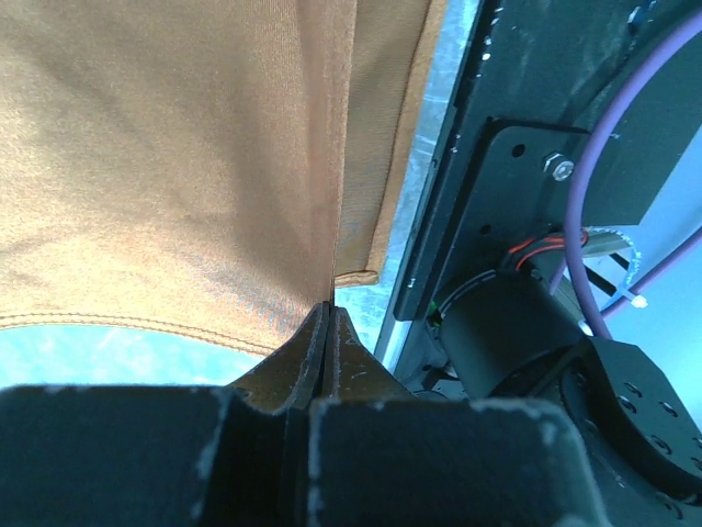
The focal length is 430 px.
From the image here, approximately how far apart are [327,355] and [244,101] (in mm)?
102

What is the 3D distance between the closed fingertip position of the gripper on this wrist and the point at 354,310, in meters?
0.086

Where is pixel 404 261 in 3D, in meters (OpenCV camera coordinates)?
(0.028, -0.002, 0.222)

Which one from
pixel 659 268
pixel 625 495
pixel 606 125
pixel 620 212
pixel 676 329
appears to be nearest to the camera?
pixel 625 495

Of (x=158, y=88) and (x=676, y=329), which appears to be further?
(x=676, y=329)

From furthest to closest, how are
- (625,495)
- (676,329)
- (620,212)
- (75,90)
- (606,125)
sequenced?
(676,329) → (620,212) → (606,125) → (75,90) → (625,495)

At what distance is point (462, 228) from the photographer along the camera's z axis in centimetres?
20.6

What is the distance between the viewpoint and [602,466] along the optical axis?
0.121 meters

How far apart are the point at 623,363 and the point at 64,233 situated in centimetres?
22.1

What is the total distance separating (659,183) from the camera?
221 mm

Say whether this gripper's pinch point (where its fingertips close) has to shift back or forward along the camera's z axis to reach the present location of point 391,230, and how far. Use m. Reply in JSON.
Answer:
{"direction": "forward", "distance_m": 0.057}

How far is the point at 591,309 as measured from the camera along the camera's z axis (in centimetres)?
18.7

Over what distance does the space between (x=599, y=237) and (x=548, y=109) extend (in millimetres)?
93

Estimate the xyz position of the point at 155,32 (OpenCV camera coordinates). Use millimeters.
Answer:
(-62, -74, 135)

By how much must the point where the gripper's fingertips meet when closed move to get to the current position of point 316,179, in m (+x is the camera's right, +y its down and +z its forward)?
(-0.008, -0.053, 0.027)

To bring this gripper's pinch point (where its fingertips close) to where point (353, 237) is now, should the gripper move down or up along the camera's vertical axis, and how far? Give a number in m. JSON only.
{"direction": "up", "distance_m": 0.031}

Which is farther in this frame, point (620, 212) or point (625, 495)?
point (620, 212)

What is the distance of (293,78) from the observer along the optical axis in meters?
0.152

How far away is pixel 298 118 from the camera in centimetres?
16.1

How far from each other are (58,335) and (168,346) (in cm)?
4.8

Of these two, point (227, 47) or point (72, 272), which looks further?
point (72, 272)

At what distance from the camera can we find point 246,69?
0.148 meters

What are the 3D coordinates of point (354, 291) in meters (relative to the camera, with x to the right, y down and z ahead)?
(0.003, 0.013, 0.226)

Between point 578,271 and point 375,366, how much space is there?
0.446 feet

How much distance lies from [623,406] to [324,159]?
0.444ft

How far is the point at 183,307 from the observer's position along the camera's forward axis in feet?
0.674

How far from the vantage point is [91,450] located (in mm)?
31
